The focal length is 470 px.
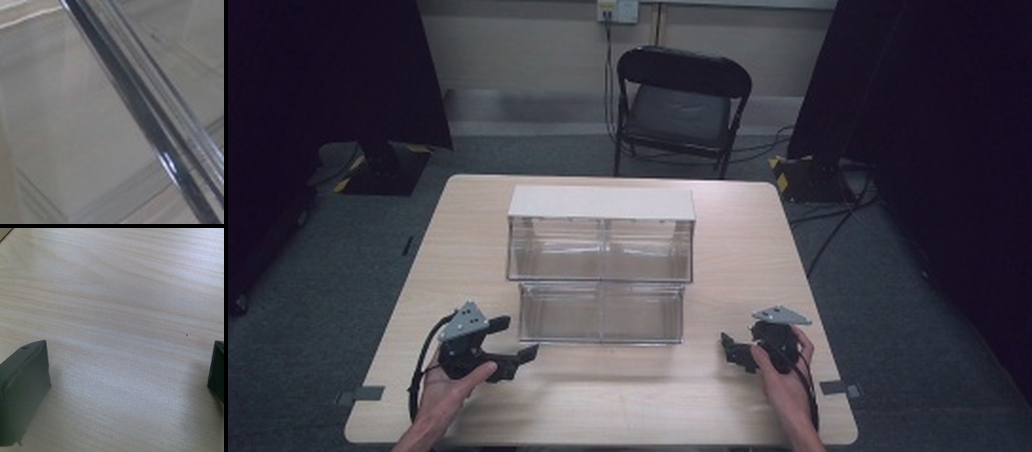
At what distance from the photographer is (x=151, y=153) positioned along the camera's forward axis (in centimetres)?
19.9

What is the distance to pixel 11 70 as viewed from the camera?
22.1cm

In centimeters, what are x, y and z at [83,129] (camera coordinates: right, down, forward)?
(-1.2, 0.8, 20.3)

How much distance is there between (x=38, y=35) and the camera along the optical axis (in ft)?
0.797

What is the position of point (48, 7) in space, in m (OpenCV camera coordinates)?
(-0.034, -0.056, 0.263)

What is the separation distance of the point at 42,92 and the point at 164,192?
72 mm

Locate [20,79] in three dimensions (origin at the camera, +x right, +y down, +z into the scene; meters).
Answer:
(-0.042, -0.015, 0.218)

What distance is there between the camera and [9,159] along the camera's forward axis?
12.2 cm

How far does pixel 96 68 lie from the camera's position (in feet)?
0.765

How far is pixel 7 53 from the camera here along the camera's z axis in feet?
0.753

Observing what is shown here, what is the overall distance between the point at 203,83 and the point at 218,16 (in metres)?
0.066

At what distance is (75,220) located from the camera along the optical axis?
0.549 feet

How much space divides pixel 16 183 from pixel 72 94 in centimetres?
9.5

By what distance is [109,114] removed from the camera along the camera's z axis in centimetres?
21.2

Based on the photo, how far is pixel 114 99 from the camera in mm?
219
